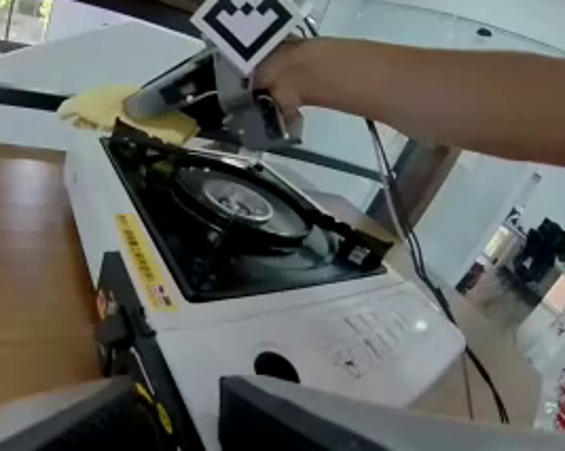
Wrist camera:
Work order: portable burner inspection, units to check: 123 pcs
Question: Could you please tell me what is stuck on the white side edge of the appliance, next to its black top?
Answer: A yellow label

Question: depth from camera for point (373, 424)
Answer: 7.6 centimeters

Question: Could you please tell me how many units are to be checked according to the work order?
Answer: 123 pcs

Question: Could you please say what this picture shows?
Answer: A person's arm reaches over a portable gas stove, holding a gripper with a black-and-white marker on it near a yellow cloth.

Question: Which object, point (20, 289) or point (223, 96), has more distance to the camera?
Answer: point (223, 96)

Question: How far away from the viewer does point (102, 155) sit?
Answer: 23.0 centimeters

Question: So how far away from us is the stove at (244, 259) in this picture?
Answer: 20.4 centimeters

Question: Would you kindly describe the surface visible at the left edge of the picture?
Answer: It is a brown surface that looks like wood.

